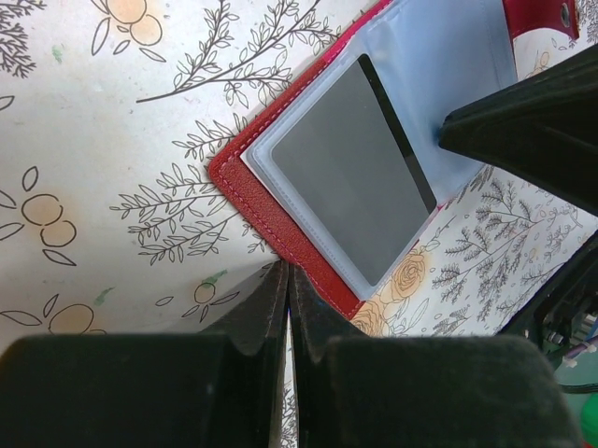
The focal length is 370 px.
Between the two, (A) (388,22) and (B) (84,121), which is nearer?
(B) (84,121)

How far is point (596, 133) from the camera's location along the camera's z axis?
0.421 ft

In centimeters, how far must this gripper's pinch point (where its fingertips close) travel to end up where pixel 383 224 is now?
4.8

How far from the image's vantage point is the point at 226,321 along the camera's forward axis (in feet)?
0.28

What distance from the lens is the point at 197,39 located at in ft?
0.36

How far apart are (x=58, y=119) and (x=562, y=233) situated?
1.130ft

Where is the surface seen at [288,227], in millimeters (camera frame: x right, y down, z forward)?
(-2, 0, 141)

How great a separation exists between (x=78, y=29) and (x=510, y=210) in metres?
0.25

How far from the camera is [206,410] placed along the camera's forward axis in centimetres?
3.0

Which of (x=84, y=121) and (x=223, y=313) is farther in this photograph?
(x=223, y=313)

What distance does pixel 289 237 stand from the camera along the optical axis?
0.470ft

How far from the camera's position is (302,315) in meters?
0.09

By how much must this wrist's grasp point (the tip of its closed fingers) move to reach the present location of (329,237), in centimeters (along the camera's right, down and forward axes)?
(1.7, -1.4, -0.1)

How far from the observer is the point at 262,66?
123 mm

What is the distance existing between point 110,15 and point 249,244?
0.08 meters

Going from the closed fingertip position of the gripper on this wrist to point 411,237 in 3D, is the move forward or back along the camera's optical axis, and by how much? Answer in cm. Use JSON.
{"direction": "forward", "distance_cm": 2.6}

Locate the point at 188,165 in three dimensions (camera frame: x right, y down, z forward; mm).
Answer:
(-34, -20, 119)

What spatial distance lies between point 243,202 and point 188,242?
0.078 feet

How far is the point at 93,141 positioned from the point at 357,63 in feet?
0.31

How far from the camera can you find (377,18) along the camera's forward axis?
0.455 ft

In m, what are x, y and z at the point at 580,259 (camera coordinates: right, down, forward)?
(0.259, 0.030, 0.325)

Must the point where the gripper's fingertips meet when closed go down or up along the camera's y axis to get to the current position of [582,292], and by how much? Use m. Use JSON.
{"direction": "down", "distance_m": 0.043}

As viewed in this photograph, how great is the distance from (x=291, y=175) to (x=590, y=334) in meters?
0.42

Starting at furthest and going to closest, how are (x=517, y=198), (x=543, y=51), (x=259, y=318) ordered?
(x=517, y=198), (x=543, y=51), (x=259, y=318)

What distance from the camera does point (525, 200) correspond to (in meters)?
0.24

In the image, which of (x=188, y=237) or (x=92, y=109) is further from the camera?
(x=188, y=237)

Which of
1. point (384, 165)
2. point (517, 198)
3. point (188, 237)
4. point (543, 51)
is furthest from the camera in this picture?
point (517, 198)
